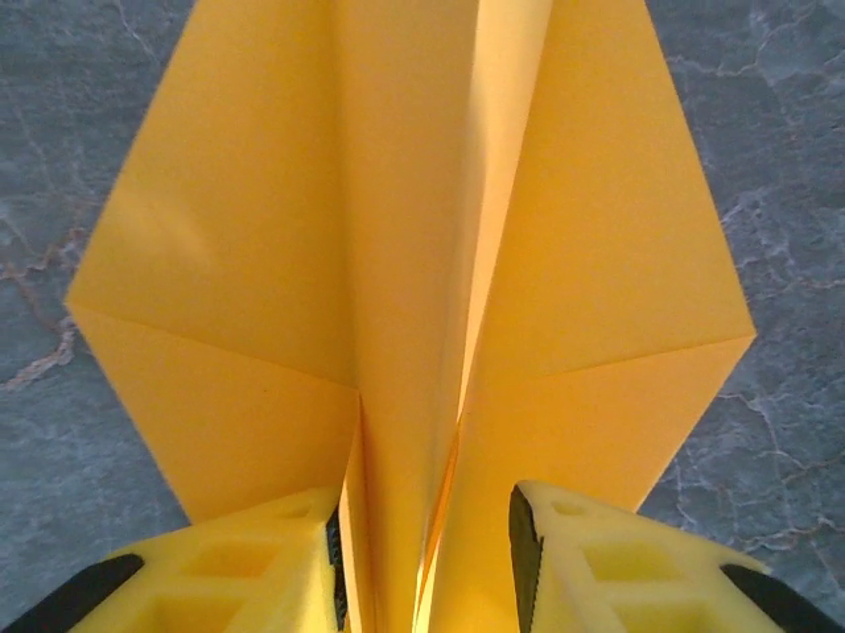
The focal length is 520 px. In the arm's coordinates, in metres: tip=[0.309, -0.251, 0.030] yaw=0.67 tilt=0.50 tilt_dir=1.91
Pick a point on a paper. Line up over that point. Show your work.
Paper: at (446, 286)
Where the gripper would land: (418, 500)
Offset right in the image ≈ 0.006 m
Offset up in the image ≈ 0.041 m
Image right, in the arm's axes = (cos(yaw), sin(yaw)) = (cos(0.67), sin(0.67)) = (0.784, 0.621)
Image up, in the arm's axes = (-sin(yaw), cos(yaw)) = (-0.621, 0.784)
Move = offset right · image right + offset up · image up = 0.006 · (0.784, 0.621) + 0.041 · (-0.621, 0.784) = (-0.021, 0.036) m
Target = tip + move = (0.309, -0.251) + (-0.021, 0.036) = (0.288, -0.215) m
Length of the move = √((-0.021)² + 0.036²) = 0.042 m
Lined up before moving (within 0.02 m)? 0.042 ≥ 0.02, so no
